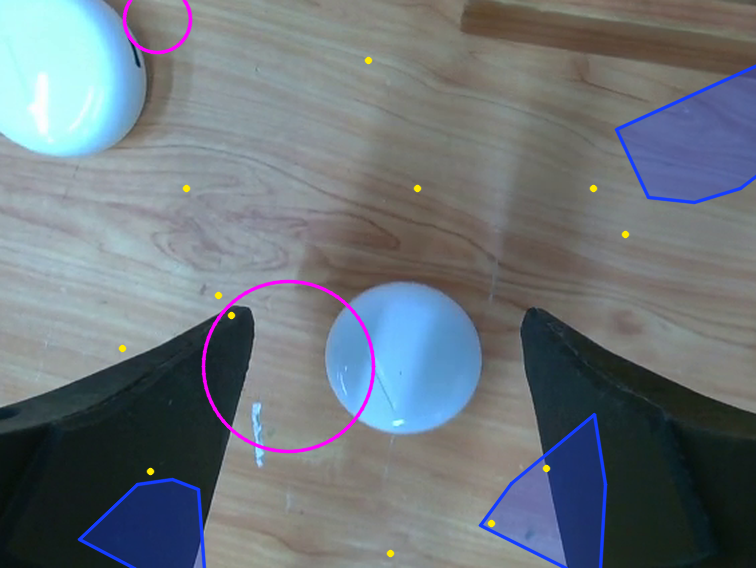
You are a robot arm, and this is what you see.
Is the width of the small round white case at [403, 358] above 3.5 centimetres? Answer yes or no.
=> Yes.
